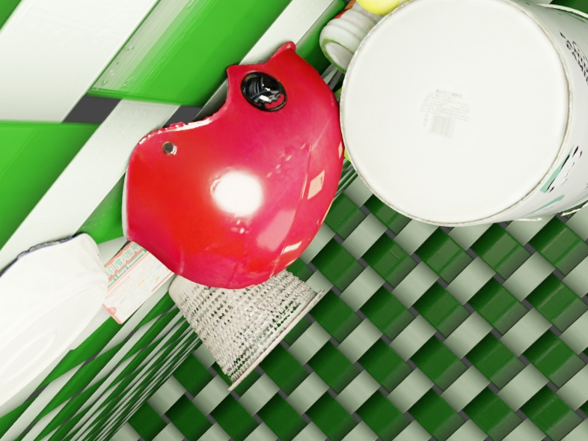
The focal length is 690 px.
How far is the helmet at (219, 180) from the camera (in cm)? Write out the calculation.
Opposite edges: (127, 238), (322, 77)
True span ≈ 22.5 cm
Span in pixels = √((322 − 127)² + (238 − 77)²) = 253 px
Depth = focal length × true span ÷ span in pixels = 690 × 22.5 ÷ 253 = 61.4 cm
